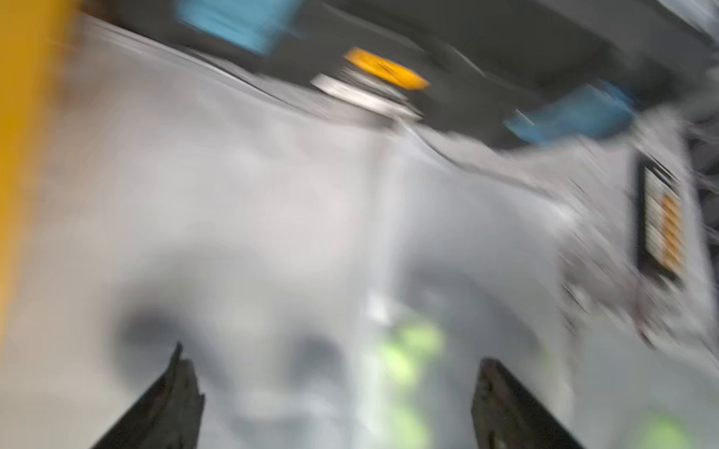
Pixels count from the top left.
Q: Verify: the point at (560, 136) has smaller depth from the camera than the point at (126, 105).
A. Yes B. No
A: B
Q: Length of the straight line joining the point at (560, 136) and the point at (464, 159)?
A. 86 mm B. 37 mm C. 56 mm D. 24 mm
A: A
Q: What depth would a depth sensor at the camera report for the point at (220, 172)?
A. 257 mm B. 119 mm C. 559 mm
A: A
Q: Can you see whether the point at (464, 159) or the point at (223, 102) is farther from the camera?
A. the point at (464, 159) B. the point at (223, 102)
A: A
